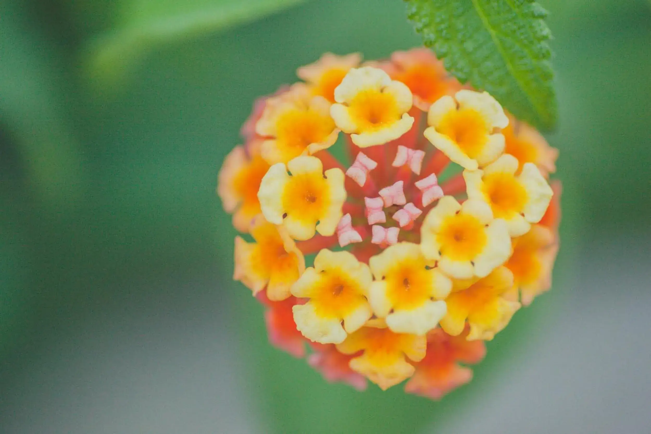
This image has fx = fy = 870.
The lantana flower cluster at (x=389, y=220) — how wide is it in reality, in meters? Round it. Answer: 0.03
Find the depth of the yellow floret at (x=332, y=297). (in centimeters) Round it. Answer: 8
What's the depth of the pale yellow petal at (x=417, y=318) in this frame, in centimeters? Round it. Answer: 7
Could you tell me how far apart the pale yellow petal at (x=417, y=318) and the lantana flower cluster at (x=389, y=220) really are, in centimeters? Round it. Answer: 1
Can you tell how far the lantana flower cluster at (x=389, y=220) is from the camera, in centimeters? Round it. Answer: 8
